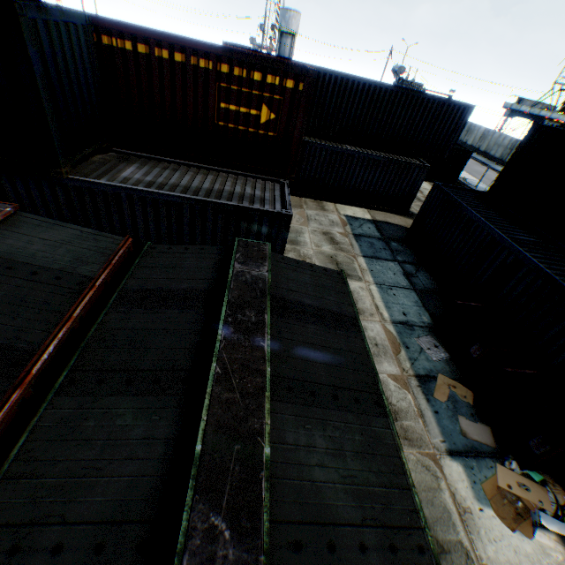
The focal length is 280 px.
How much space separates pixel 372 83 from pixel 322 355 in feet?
52.5

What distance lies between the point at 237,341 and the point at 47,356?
1.88 metres

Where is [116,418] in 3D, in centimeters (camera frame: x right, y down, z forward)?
(-139, 113, 236)

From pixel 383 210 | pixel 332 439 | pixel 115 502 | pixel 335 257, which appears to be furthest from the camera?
pixel 383 210

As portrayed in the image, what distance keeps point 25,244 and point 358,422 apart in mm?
4589

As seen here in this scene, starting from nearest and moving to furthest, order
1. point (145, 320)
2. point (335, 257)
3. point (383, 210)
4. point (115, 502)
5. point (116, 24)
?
point (115, 502) → point (145, 320) → point (116, 24) → point (335, 257) → point (383, 210)

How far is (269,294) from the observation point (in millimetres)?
3516

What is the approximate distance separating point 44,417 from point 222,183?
7.39 m

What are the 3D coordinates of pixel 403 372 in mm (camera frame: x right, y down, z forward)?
(3422, 2526, 7965)

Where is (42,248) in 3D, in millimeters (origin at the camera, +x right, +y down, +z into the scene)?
(-3163, -449, 3729)

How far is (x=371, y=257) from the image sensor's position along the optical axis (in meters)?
12.6

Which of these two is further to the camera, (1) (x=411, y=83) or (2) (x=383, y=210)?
(1) (x=411, y=83)

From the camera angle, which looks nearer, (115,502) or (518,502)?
(115,502)

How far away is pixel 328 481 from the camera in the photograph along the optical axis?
2277mm

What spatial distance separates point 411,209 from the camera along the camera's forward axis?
1847 cm

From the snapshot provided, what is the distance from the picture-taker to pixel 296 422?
2557mm

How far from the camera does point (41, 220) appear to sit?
4.10m

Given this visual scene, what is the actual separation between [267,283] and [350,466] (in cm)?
215

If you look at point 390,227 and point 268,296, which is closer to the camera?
point 268,296

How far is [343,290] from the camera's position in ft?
14.6

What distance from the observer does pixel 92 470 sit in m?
2.07

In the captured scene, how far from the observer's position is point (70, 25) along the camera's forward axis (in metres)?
6.13

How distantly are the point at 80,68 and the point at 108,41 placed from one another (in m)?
1.18
